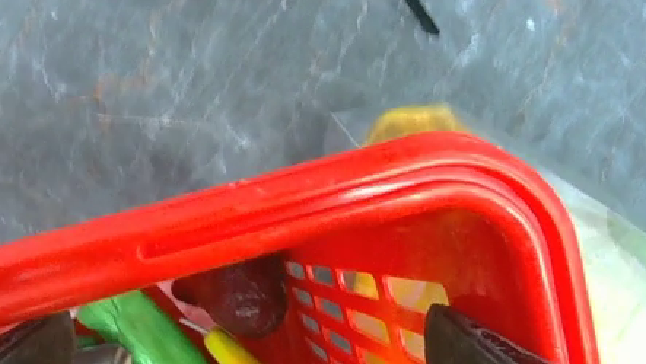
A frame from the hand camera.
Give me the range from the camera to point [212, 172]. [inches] 13.5 inches, roughly.
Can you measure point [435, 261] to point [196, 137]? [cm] Best guess: 22.0 centimetres.
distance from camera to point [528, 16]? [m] Maybe 0.374 metres.
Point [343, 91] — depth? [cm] It's about 35.5 centimetres away.
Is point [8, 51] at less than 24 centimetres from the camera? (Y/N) N
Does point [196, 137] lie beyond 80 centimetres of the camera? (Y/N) N
